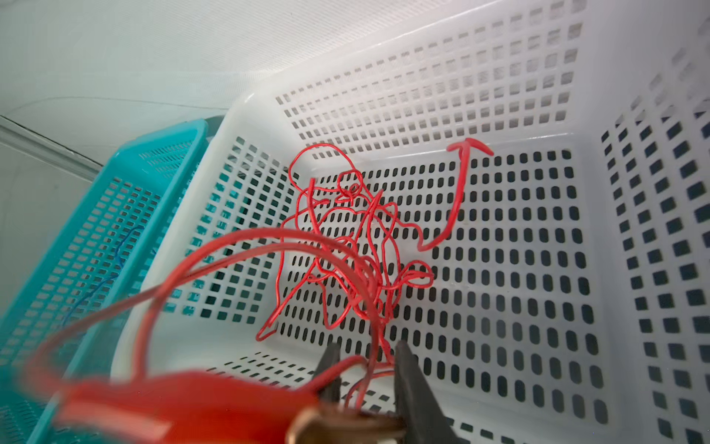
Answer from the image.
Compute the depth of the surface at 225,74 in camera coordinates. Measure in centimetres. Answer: 25.8cm
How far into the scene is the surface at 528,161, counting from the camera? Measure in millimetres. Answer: 210mm
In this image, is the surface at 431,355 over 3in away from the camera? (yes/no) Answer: yes
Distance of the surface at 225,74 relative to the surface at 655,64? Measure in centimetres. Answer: 33.4cm
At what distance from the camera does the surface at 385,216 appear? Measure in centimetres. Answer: 24.7cm
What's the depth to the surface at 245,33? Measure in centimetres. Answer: 21.6cm
